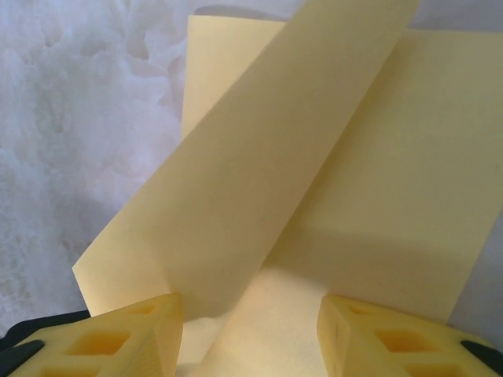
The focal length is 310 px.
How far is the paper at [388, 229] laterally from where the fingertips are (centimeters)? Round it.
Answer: 3 to the right
